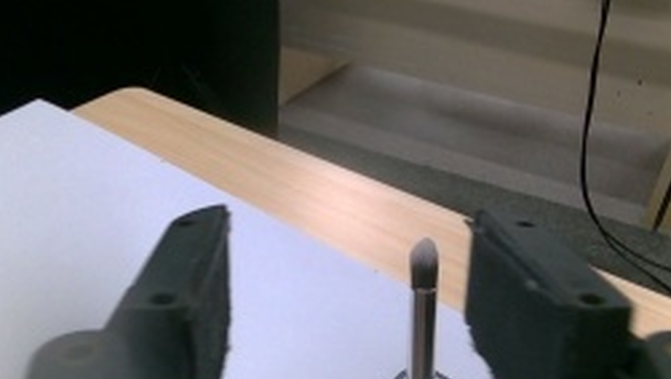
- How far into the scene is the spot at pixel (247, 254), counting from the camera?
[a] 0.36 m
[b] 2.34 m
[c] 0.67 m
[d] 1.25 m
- [a]
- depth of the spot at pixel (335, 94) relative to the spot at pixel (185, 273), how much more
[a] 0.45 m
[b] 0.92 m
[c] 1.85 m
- [c]
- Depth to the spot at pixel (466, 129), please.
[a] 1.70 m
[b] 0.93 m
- [a]
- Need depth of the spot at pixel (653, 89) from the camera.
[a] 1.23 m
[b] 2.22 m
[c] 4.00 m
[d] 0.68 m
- [a]
